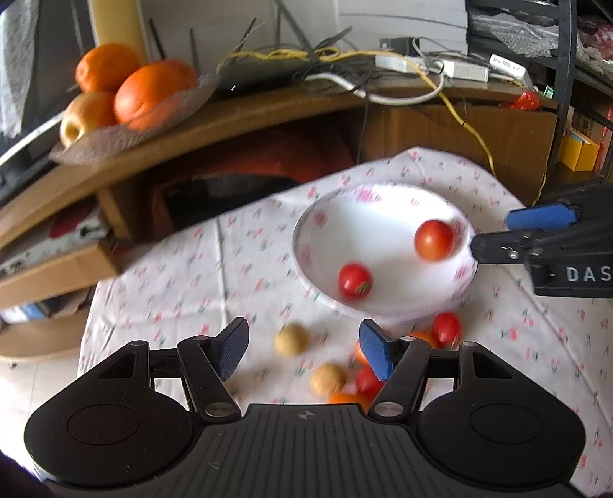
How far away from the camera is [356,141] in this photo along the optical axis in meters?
0.53

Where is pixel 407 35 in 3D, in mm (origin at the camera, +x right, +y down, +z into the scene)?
(259, -565, 527)

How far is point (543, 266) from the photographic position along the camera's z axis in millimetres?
90

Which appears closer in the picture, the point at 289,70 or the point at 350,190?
the point at 350,190

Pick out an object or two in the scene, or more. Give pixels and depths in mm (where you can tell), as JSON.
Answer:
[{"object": "small red tomato", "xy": [355, 280], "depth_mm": 235}, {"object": "white flowered bowl", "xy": [383, 307]}, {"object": "larger tomato", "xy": [434, 240], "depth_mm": 246}]

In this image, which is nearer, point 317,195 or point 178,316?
point 178,316

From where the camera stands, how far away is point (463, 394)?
0.06 metres

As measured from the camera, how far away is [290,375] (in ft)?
0.71

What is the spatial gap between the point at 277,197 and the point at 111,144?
0.23m

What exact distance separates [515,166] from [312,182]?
0.43 m

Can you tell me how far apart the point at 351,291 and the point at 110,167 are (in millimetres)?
288

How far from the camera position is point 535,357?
0.600 ft

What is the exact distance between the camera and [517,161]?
0.43 meters

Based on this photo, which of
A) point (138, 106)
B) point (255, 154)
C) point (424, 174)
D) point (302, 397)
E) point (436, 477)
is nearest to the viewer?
point (436, 477)

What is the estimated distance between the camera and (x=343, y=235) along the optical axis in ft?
1.01

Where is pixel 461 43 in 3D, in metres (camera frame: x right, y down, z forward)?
(0.443, -0.611, 0.547)

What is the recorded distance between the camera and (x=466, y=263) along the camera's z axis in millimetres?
237

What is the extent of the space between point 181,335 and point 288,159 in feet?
0.92
